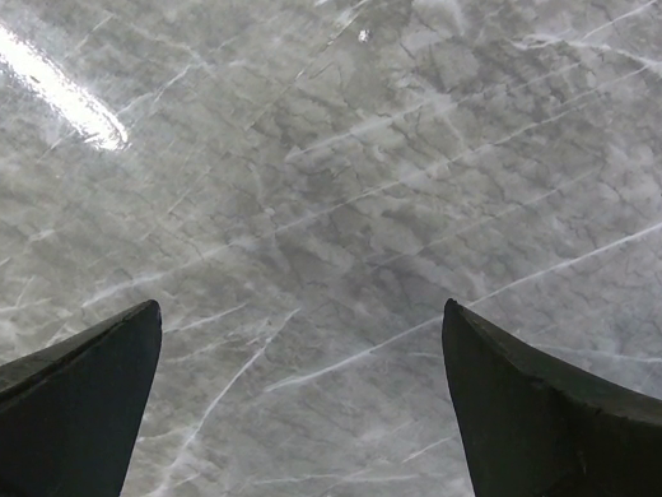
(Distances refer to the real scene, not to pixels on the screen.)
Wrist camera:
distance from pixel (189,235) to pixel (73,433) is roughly fourteen centimetres
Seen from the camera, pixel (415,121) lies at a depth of twenty-two centimetres.
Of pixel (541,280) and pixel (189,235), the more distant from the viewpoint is pixel (541,280).
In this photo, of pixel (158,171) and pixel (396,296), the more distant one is pixel (396,296).
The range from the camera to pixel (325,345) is twenty-five centimetres.
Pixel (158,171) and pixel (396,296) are thirteen centimetres apart.
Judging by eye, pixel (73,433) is ten centimetres from the camera.
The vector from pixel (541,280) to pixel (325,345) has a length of twelve centimetres.
